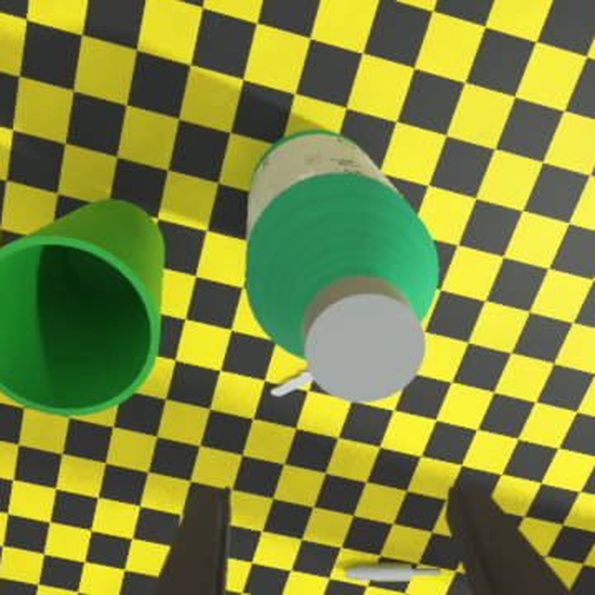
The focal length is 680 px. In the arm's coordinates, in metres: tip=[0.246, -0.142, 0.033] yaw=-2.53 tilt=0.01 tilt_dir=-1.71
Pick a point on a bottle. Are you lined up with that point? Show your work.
Bottle: pixel (337, 260)
Going straight down, the gripper lands at: (295, 250)
Gap right in the picture ~ 0.011 m
Gap up in the picture ~ 0.000 m
Picture right, in the arm's axes = (cos(yaw), sin(yaw)) = (cos(-2.53), sin(-2.53)) = (-0.819, -0.574)
Picture up, in the arm's axes = (-sin(yaw), cos(yaw)) = (0.574, -0.819)
Move = gap right * picture right + gap up * picture up = 0.011 * (-0.819, -0.574) + 0.000 * (0.574, -0.819) = (-0.009, -0.006) m
New position = tip + move = (0.246, -0.142) + (-0.009, -0.006) = (0.237, -0.148) m
Length of the move = sqrt((-0.009)**2 + (-0.006)**2) = 0.011 m
Lined up (within 0.02 m)? 0.011 < 0.02, so yes
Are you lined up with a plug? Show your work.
Plug: pixel (385, 571)
Going straight down, the gripper lands at: (295, 250)
Gap right in the picture ~ 0.064 m
Gap up in the picture ~ -0.238 m
Picture right, in the arm's axes = (cos(yaw), sin(yaw)) = (cos(-2.53), sin(-2.53)) = (-0.819, -0.574)
Picture up, in the arm's axes = (-sin(yaw), cos(yaw)) = (0.574, -0.819)
Move = gap right * picture right + gap up * picture up = 0.064 * (-0.819, -0.574) + (-0.238) * (0.574, -0.819) = (-0.189, 0.158) m
New position = tip + move = (0.246, -0.142) + (-0.189, 0.158) = (0.057, 0.016) m
Length of the move = sqrt((-0.189)**2 + 0.158**2) = 0.246 m
Lined up (within 0.02 m)? 0.246 >= 0.02, so no
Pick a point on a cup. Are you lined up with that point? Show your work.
Cup: pixel (70, 311)
Going straight down, the gripper lands at: (295, 250)
Gap right in the picture ~ -0.097 m
Gap up in the picture ~ -0.062 m
Picture right, in the arm's axes = (cos(yaw), sin(yaw)) = (cos(-2.53), sin(-2.53)) = (-0.819, -0.574)
Picture up, in the arm's axes = (-sin(yaw), cos(yaw)) = (0.574, -0.819)
Move = gap right * picture right + gap up * picture up = -0.097 * (-0.819, -0.574) + (-0.062) * (0.574, -0.819) = (0.044, 0.106) m
New position = tip + move = (0.246, -0.142) + (0.044, 0.106) = (0.290, -0.036) m
Length of the move = sqrt(0.044**2 + 0.106**2) = 0.115 m
Lined up (within 0.02 m)? 0.115 >= 0.02, so no
